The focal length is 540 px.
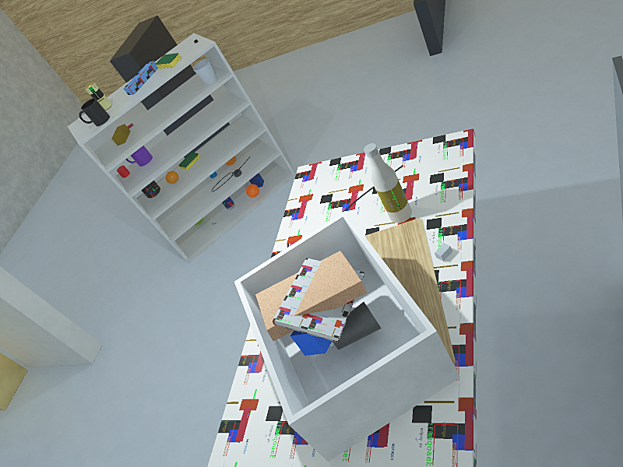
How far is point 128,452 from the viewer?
2305 mm

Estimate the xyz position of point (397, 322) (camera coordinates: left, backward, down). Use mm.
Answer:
(-187, -1174, 194)

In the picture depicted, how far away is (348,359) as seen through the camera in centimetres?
116.4

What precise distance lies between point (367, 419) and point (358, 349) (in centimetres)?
19.2

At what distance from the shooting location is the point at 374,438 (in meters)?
1.03

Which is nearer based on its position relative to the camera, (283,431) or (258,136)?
(283,431)

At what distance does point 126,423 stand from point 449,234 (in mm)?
1829

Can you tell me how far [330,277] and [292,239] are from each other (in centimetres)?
39.5

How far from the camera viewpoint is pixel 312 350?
1.09m

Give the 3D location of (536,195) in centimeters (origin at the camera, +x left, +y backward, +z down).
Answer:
(-95.1, -228.1, -15.9)

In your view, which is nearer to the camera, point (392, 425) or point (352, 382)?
point (352, 382)

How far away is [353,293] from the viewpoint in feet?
3.57

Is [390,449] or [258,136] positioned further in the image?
[258,136]

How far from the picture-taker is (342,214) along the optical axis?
4.023 feet

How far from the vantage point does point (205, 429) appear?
7.260 ft

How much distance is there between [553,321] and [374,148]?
3.532 feet

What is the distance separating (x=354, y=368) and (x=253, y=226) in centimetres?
190.6

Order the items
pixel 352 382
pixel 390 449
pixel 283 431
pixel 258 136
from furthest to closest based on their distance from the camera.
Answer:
pixel 258 136 → pixel 283 431 → pixel 390 449 → pixel 352 382

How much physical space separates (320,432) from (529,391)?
1.07 meters

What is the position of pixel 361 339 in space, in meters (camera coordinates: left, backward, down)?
(-0.110, -1.184, 0.233)

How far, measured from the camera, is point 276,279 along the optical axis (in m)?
1.26

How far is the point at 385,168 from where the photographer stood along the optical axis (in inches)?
50.21

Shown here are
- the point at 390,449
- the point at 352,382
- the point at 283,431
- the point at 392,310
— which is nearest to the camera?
the point at 352,382
